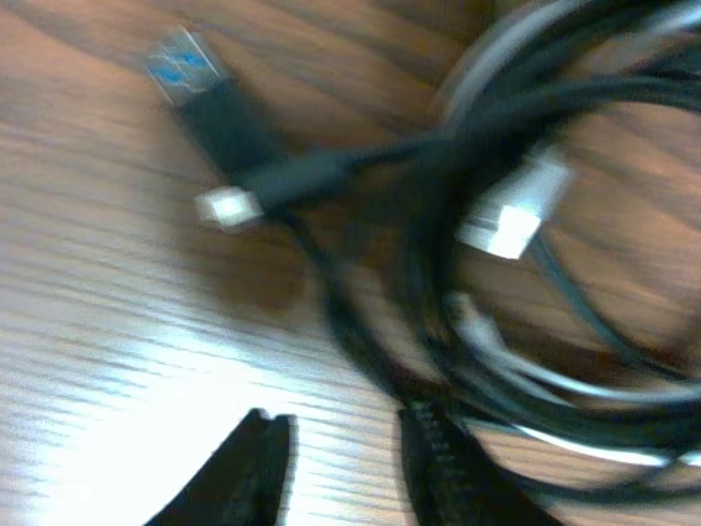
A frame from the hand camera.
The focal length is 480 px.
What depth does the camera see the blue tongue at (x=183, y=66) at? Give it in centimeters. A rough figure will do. 10cm.
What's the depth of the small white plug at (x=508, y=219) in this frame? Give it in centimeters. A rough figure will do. 11cm.
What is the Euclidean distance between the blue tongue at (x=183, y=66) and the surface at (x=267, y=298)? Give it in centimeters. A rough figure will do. 6cm.
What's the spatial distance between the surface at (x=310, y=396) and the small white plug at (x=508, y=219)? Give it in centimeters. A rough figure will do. 7cm.
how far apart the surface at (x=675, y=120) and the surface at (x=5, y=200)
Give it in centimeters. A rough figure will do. 16cm.
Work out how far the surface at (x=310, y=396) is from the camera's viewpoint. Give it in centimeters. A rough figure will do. 12cm.
